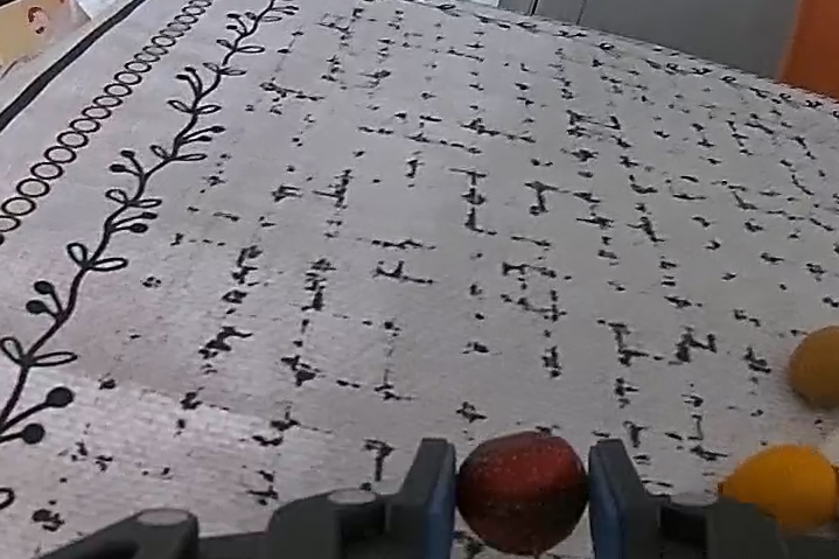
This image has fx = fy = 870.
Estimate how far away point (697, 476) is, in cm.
22.0
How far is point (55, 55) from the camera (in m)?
0.32
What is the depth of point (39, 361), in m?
0.18
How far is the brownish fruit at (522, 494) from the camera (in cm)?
14.5
